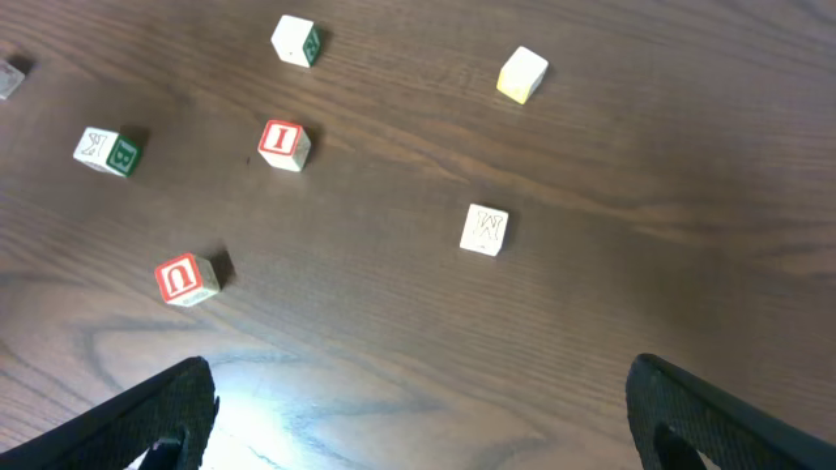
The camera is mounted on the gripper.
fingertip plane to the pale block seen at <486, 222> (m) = 0.23
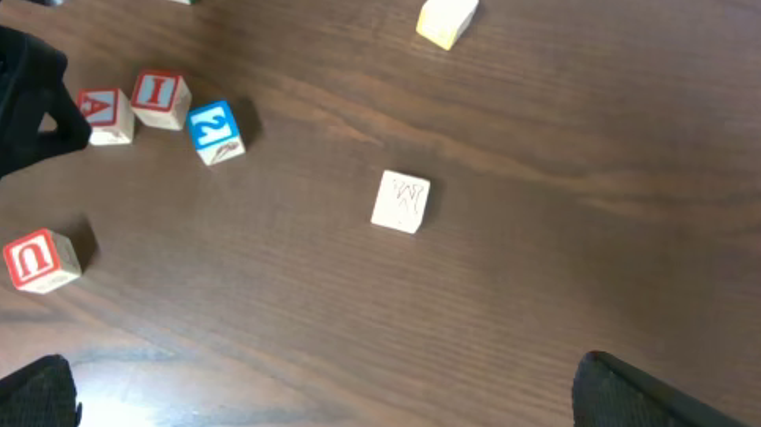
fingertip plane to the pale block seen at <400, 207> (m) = 0.22
